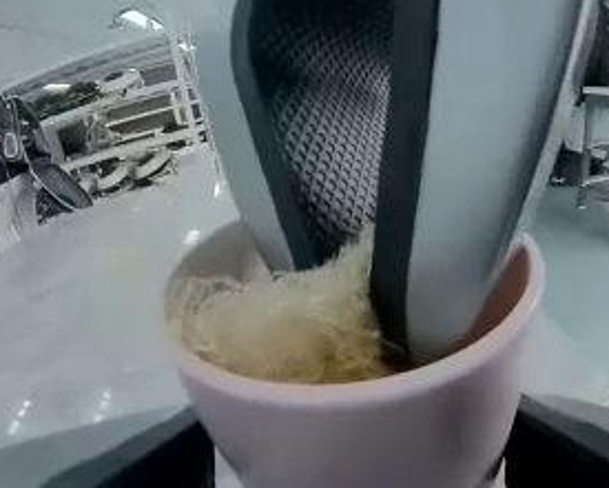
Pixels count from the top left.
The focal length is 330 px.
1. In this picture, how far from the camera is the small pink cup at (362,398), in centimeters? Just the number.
4.1
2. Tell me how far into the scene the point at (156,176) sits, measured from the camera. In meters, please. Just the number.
2.881
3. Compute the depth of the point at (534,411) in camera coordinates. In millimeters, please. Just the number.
62
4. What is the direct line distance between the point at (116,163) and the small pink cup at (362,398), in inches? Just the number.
135.2
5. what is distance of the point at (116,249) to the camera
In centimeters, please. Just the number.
39.7
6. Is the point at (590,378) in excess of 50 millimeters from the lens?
yes
